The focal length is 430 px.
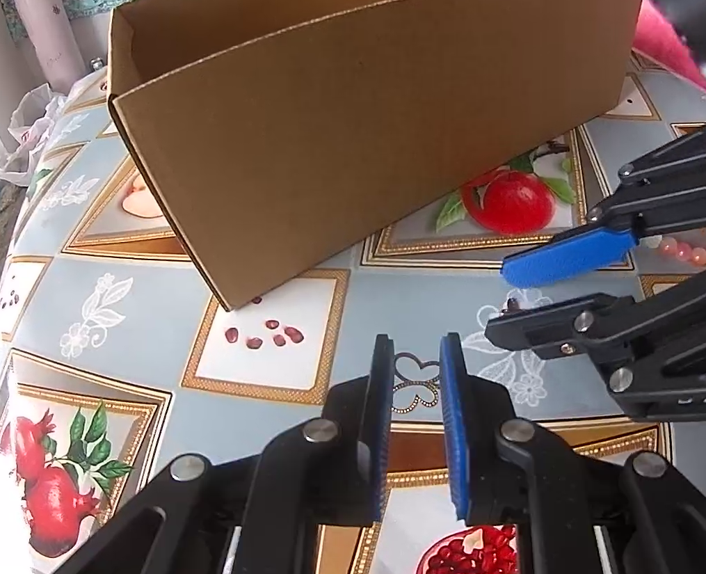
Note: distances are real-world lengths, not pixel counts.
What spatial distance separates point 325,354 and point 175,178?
9.1 centimetres

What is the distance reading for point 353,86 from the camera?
0.463ft

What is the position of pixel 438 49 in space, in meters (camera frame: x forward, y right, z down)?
(0.145, 0.031, -0.092)

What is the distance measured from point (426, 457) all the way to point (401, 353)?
0.146ft

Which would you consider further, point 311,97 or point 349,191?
point 349,191

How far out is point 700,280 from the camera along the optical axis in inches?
3.38

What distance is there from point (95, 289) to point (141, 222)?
53mm

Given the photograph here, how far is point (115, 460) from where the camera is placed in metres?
0.159

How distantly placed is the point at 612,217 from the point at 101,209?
0.306 metres

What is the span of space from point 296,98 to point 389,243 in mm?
91

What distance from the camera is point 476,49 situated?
153 millimetres

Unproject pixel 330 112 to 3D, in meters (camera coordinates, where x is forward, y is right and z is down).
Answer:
(0.144, -0.009, -0.062)

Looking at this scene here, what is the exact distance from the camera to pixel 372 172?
7.03 inches

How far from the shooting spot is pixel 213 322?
7.66 inches

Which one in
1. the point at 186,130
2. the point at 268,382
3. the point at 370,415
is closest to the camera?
the point at 370,415

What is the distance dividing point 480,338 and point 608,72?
20.0cm

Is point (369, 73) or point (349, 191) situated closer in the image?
point (369, 73)

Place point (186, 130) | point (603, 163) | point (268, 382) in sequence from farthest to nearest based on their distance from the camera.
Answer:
1. point (603, 163)
2. point (268, 382)
3. point (186, 130)

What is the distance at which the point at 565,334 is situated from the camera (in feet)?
0.416

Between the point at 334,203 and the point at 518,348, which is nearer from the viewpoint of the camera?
the point at 518,348

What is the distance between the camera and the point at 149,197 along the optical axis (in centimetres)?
26.1

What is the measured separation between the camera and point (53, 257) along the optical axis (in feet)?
0.794

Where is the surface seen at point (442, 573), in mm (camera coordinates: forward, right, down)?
(119, 26, 97)
